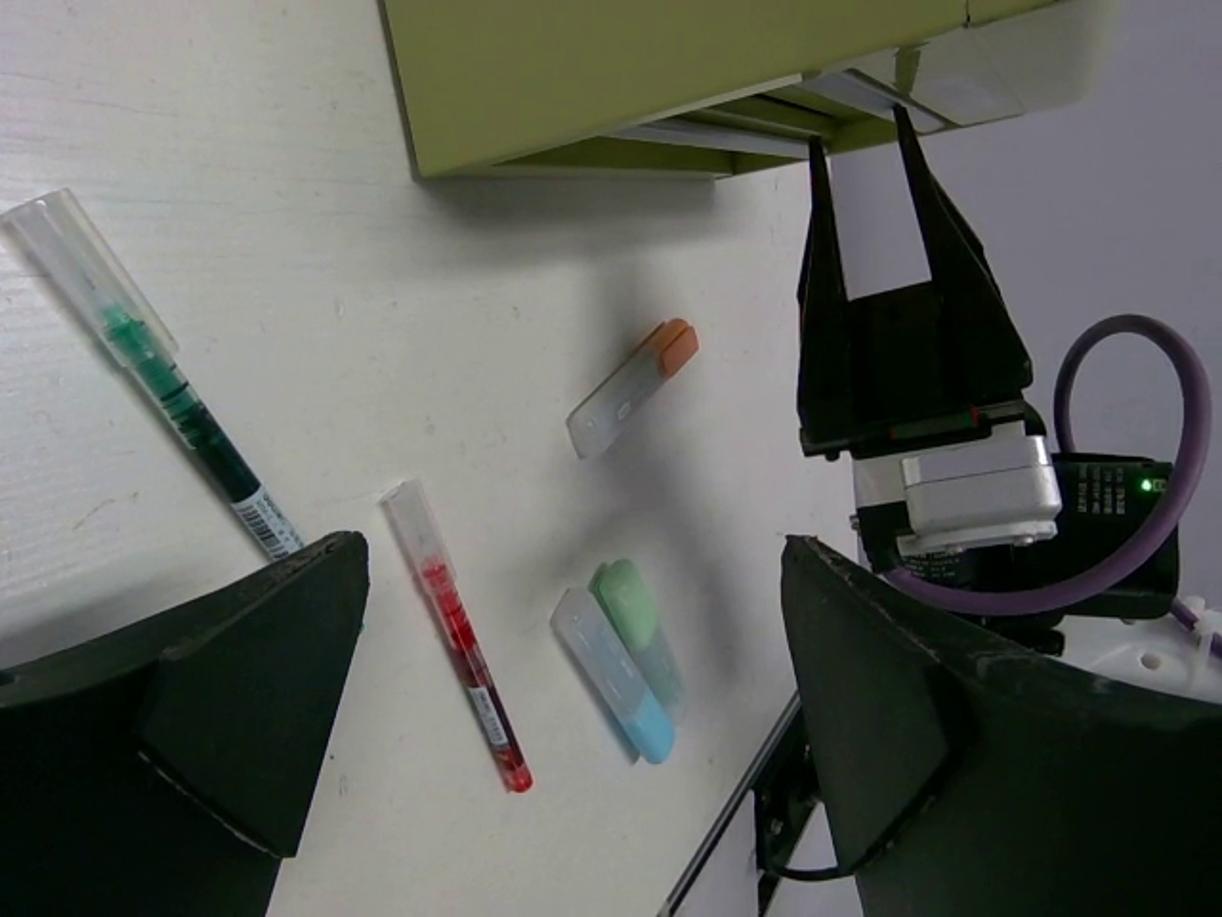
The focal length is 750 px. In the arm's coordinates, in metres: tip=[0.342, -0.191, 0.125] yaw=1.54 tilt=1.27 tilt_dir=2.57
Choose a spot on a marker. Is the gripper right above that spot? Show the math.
Marker: at (65, 243)
Spot straight below the gripper: (239, 540)
Offset right in the image ≈ -0.050 m
Offset up in the image ≈ 0.067 m
Image right, in the arm's axes = (cos(yaw), sin(yaw)) = (cos(1.54), sin(1.54)) = (0.031, 1.000)
Image up, in the arm's axes = (-sin(yaw), cos(yaw)) = (-1.000, 0.031)
Move = offset right × image right + offset up × image up = -0.050 × (0.031, 1.000) + 0.067 × (-1.000, 0.031) = (-0.069, -0.048) m
Target = tip + move = (0.342, -0.191) + (-0.069, -0.048) = (0.273, -0.239) m
Distance to move = √((-0.069)² + (-0.048)²) = 0.084 m
Lined up (within 0.02 m)? 0.084 ≥ 0.02, so no
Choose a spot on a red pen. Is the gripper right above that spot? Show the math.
Red pen: at (409, 514)
Spot straight below the gripper: (239, 540)
Offset right in the image ≈ 0.059 m
Offset up in the image ≈ 0.008 m
Image right, in the arm's axes = (cos(yaw), sin(yaw)) = (cos(1.54), sin(1.54)) = (0.031, 1.000)
Image up, in the arm's axes = (-sin(yaw), cos(yaw)) = (-1.000, 0.031)
Move = offset right × image right + offset up × image up = 0.059 × (0.031, 1.000) + 0.008 × (-1.000, 0.031) = (-0.006, 0.059) m
Target = tip + move = (0.342, -0.191) + (-0.006, 0.059) = (0.336, -0.132) m
Distance to move = √((-0.006)² + 0.059²) = 0.059 m
Lined up (within 0.02 m)? 0.059 ≥ 0.02, so no
